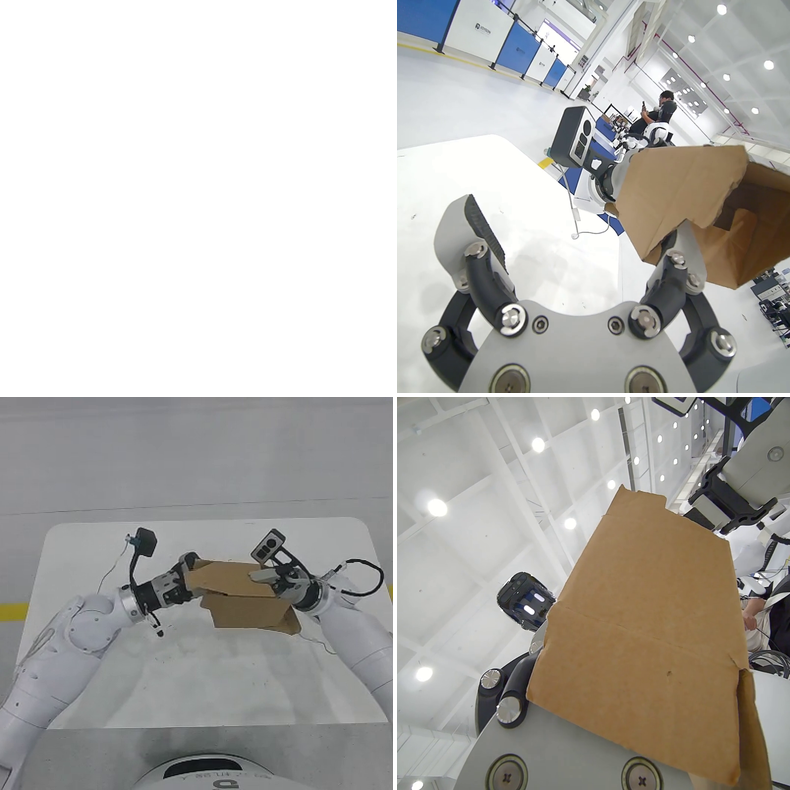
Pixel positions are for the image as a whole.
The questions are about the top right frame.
Question: How far is the spot at pixel x=716, y=111 from where the picture was taken? Answer in feet.
Answer: 20.8 feet, roughly.

Question: Guess how far the spot at pixel x=491, y=10 is from the lens. Answer in feet.
Answer: Its depth is about 8.7 feet.

Question: Give me the range from the camera to the spot at pixel x=727, y=62. Answer in feet.
Answer: It's roughly 15.3 feet from the lens.

Question: If I'm looking through this camera, how far away is the spot at pixel x=737, y=103? Answer in feet.
Answer: Roughly 18.5 feet from the viewpoint.

Question: What's the distance to the spot at pixel x=631, y=78 from the camera position? Answer in feet.
Answer: Somewhere near 20.6 feet.

Question: How far off is the spot at pixel x=538, y=126 from whoever took this picture? Answer in feet.
Answer: Roughly 10.1 feet from the viewpoint.

Question: The spot at pixel x=540, y=92: less than 10 feet from camera?
Answer: Nope.

